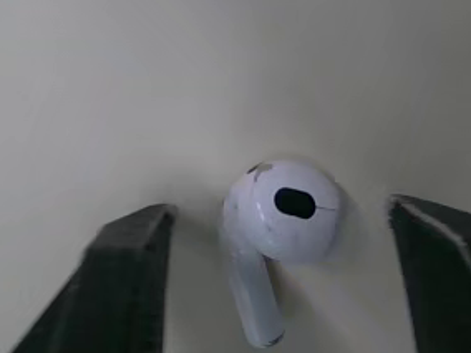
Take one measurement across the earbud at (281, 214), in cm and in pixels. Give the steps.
Real size ≈ 2.4 cm
Edge pixels: (236, 300), (308, 166)
Size in pixels = √((308 − 236)² + (300 − 166)²) = 152 px
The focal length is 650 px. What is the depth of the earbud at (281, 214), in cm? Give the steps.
Depth = focal length × real size / size in pixels = 650 × 2.4 / 152 = 10.3 cm
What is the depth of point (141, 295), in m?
0.072
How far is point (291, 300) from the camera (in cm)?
10.2
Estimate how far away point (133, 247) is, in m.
0.076
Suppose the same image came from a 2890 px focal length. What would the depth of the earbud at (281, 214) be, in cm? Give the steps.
Depth = focal length × real size / size in pixels = 2890 × 2.4 / 152 = 45.6 cm
